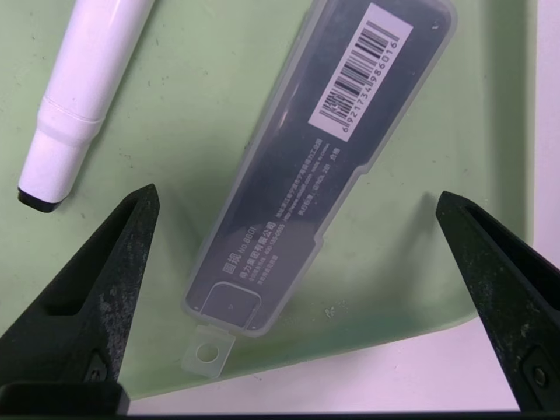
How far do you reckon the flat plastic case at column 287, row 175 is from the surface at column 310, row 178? 0.7 cm
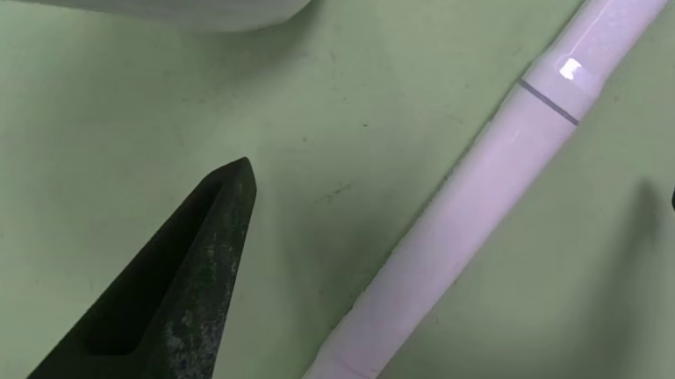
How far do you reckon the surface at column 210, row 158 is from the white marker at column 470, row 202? 6.8 cm
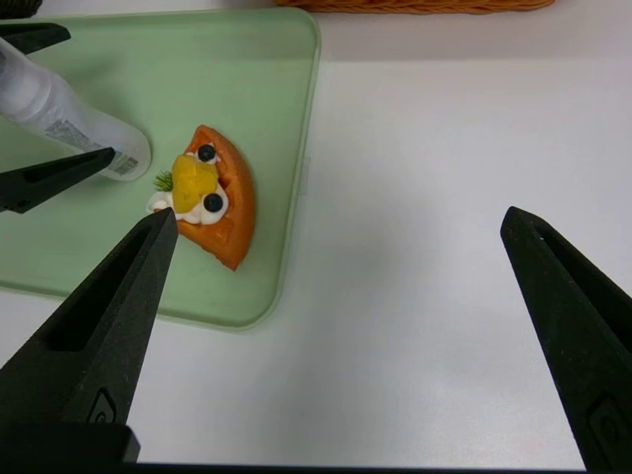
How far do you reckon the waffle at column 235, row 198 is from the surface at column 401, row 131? 13.7 cm
